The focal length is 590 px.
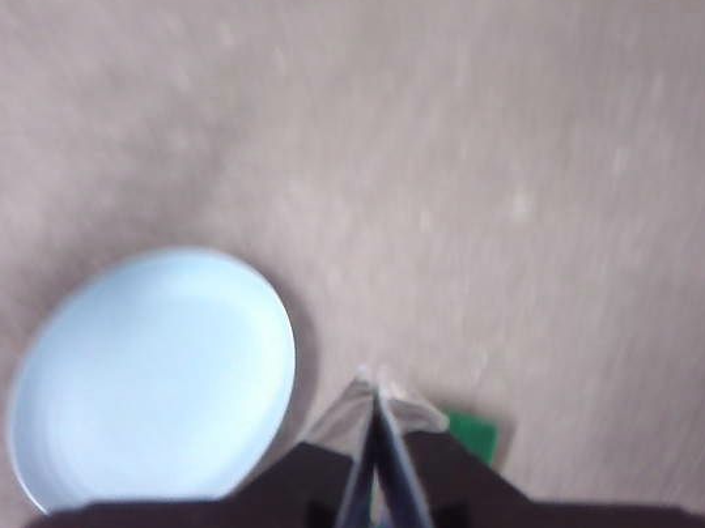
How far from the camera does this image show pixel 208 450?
1.285 ft

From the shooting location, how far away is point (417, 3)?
61.7 centimetres

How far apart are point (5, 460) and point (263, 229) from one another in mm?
247

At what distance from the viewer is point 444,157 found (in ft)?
1.64

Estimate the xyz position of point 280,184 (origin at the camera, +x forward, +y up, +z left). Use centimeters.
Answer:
(51.6, 6.9, 6.2)

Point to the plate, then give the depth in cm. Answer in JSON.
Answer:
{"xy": [151, 367], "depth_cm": 43.2}

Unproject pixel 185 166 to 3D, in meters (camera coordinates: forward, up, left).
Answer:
(0.548, 0.089, 0.153)

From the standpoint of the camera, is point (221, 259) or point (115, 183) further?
point (115, 183)

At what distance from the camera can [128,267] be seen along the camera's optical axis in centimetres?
46.0

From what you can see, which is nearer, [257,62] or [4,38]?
[257,62]

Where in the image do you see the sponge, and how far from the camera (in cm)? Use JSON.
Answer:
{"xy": [478, 435], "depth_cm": 34.0}

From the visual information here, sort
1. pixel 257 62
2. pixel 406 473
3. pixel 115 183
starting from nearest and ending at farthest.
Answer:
pixel 406 473
pixel 115 183
pixel 257 62

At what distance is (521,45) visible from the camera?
1.827ft

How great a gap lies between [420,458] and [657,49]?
0.55 m

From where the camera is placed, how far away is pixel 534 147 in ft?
1.60

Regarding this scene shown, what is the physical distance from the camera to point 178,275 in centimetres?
46.1

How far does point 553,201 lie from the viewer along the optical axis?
17.96 inches

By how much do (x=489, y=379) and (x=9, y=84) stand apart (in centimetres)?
60.0

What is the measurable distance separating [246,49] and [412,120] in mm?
212
